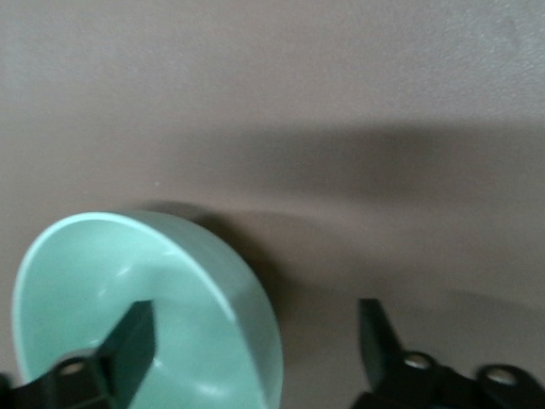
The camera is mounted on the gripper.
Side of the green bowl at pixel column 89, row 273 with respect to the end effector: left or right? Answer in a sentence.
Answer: To grasp the green bowl at pixel column 89, row 273, the jaws have to slide left.
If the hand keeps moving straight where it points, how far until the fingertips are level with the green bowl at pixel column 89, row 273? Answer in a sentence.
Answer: The forward offset of the green bowl at pixel column 89, row 273 from the gripper's fingertips along the tool axis is 2.0 inches.
